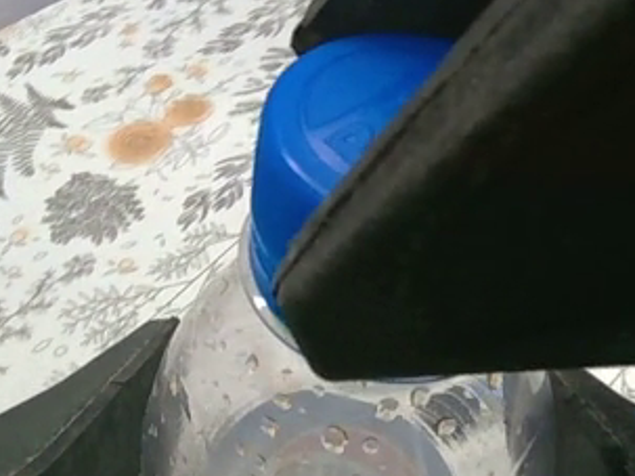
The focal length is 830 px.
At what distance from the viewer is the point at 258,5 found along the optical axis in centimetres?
62.6

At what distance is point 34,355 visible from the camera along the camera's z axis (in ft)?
1.44

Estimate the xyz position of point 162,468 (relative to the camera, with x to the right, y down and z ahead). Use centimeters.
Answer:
(-2.1, 3.2, 11.4)

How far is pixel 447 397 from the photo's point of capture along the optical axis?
9.4 centimetres

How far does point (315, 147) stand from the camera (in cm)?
7.3

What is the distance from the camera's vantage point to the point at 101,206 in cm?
50.4

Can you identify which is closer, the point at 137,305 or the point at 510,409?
the point at 510,409

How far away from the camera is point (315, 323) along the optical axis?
6.6 centimetres

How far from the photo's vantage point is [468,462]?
0.314ft

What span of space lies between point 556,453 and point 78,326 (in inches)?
14.71

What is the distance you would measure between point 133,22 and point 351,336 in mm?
599

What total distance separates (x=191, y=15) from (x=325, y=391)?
571 millimetres

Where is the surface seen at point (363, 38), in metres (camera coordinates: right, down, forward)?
(0.005, -0.020, 0.084)

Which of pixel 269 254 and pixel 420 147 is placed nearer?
pixel 420 147

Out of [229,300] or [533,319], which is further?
[229,300]

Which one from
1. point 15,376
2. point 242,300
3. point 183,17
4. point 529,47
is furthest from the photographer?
point 183,17

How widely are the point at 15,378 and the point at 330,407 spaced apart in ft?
1.23

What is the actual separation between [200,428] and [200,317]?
15 mm

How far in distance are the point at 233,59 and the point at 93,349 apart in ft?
0.80

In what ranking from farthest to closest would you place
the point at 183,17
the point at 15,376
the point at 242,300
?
the point at 183,17
the point at 15,376
the point at 242,300

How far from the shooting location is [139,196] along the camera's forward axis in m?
0.51

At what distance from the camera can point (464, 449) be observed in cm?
9.5

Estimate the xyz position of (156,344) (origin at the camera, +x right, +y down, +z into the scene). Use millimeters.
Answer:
(-26, 17, 134)
